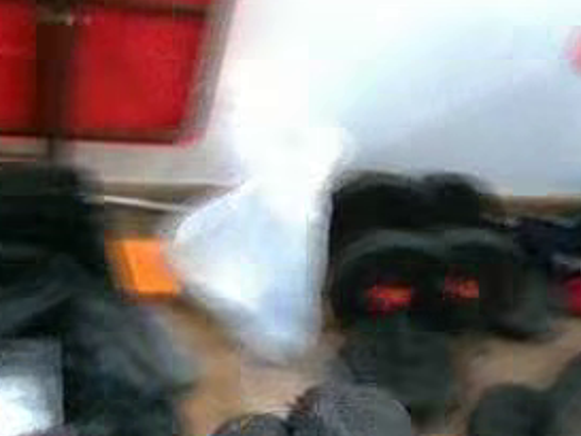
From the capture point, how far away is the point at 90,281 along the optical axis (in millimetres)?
895

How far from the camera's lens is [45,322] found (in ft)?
2.908

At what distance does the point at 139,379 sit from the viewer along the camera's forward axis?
0.845 metres

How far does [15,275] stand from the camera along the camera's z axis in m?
0.901

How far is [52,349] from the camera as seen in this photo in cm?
90.5

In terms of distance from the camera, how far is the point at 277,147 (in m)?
1.211

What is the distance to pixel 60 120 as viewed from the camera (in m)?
1.101

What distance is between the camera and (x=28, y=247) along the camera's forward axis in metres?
0.923

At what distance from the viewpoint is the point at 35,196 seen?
3.000 feet
